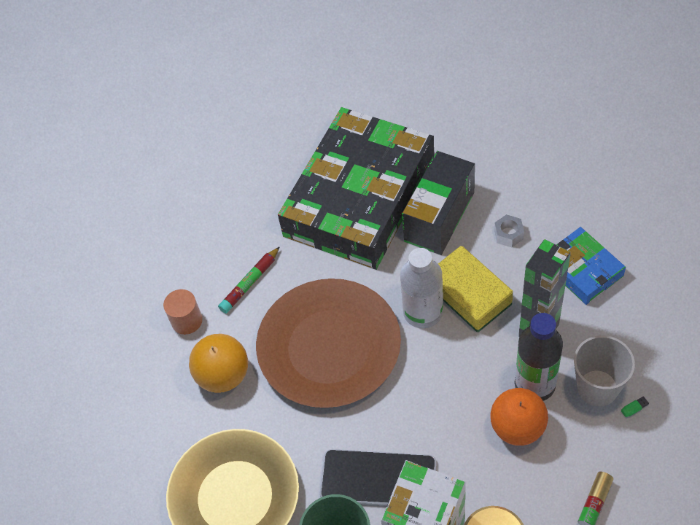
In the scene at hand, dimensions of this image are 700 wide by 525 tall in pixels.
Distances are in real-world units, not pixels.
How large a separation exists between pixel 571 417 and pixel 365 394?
270 mm

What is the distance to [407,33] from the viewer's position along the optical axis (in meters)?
1.821

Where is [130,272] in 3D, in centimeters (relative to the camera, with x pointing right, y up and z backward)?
(-32.2, -1.4, -161.7)

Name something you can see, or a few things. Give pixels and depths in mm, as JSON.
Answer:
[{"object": "cylinder", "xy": [183, 311], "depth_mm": 1515}, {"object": "box", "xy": [438, 202], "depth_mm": 1547}]

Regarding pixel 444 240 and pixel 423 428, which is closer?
pixel 423 428

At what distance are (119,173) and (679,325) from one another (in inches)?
33.97

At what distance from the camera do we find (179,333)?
61.20 inches

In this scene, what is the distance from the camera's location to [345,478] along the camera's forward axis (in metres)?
1.412

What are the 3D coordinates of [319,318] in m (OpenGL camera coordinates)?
(-0.043, -0.078, -1.545)

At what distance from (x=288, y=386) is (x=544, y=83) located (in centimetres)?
64.8

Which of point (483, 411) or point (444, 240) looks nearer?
point (483, 411)

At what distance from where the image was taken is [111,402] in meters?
1.506

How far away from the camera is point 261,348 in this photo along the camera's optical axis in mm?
1511

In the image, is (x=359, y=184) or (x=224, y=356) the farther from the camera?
(x=359, y=184)

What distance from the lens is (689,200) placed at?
1603 mm

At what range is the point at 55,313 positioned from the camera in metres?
1.590

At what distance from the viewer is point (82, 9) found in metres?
1.913

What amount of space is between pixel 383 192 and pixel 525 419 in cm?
39.9
